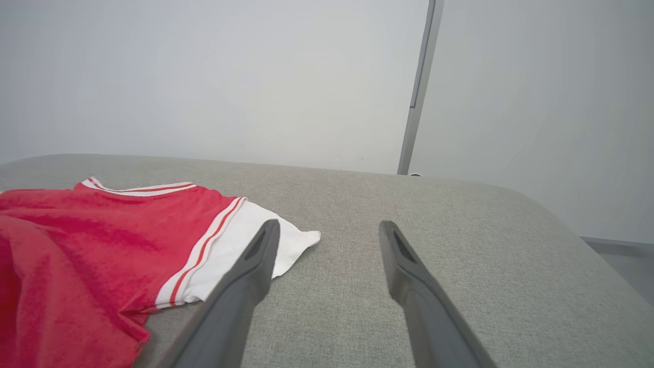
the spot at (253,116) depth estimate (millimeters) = 613
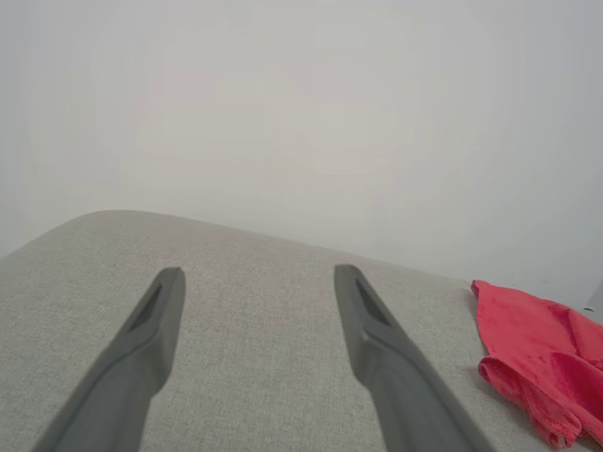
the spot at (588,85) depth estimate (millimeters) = 573
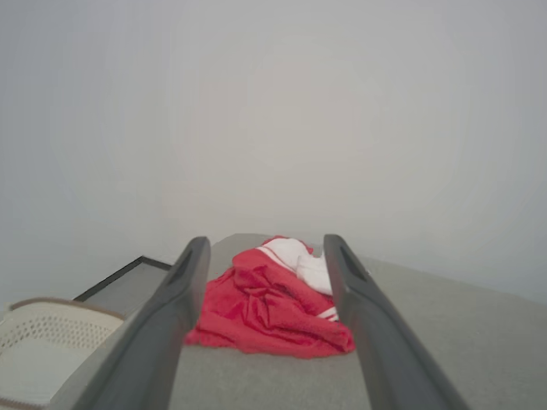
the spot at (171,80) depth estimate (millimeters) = 673
